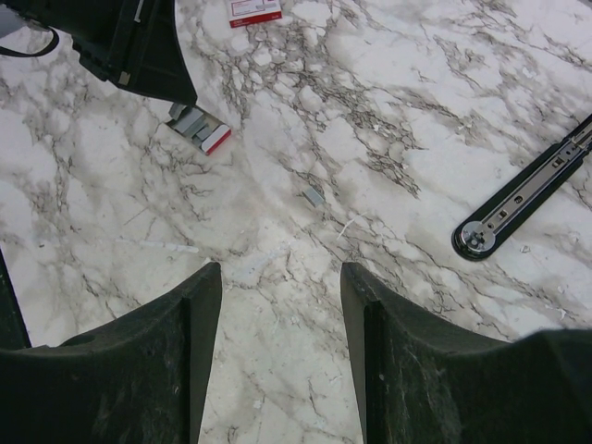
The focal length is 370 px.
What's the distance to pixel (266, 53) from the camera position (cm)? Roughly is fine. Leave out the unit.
45
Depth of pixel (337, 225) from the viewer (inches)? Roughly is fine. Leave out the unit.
14
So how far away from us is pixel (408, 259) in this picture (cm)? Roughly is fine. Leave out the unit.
33
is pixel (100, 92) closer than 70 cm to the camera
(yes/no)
Yes
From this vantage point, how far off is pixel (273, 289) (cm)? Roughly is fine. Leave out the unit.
33
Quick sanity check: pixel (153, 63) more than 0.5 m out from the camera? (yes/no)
No
